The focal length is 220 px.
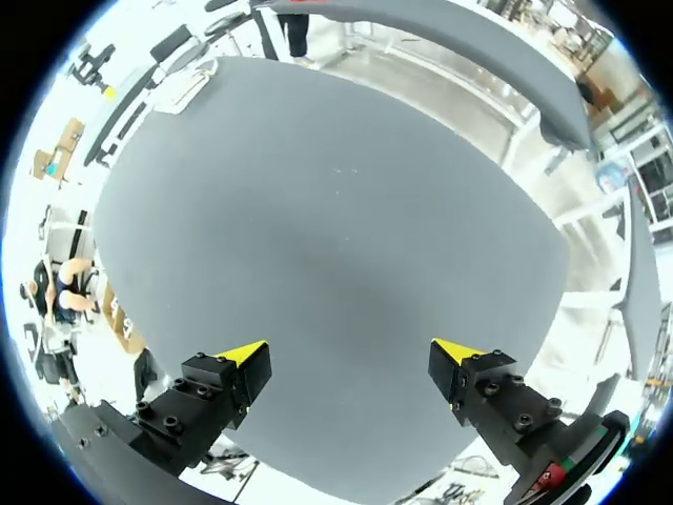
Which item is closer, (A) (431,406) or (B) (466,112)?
(A) (431,406)

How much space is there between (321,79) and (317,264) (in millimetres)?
378

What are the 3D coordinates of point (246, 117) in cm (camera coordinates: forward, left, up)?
(33.4, 19.8, 28.0)

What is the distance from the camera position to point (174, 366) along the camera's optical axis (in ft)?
0.929

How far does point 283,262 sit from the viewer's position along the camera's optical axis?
0.298 m

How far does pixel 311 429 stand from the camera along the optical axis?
0.267 meters

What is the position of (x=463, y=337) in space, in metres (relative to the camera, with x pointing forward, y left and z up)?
(0.279, -0.165, -0.110)

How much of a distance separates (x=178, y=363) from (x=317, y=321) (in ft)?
0.942

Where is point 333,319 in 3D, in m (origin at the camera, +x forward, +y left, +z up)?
(0.288, 0.020, -0.077)

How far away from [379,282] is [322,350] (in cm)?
12.0

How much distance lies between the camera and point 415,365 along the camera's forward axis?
27.6 cm

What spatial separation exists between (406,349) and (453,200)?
0.229 m

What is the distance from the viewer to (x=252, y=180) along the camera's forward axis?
315 millimetres

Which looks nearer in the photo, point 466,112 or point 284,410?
point 284,410

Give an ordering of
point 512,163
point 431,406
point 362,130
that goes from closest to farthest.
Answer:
point 431,406
point 362,130
point 512,163

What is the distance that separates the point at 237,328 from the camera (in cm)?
28.9

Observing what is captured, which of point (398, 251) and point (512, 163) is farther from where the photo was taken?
point (512, 163)

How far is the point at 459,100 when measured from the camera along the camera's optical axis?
3.968 ft

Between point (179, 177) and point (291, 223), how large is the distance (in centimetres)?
28.1

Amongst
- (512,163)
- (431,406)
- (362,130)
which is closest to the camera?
(431,406)

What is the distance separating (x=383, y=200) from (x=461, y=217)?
0.121 metres

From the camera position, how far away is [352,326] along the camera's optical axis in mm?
286

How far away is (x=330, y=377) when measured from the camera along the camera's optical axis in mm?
278
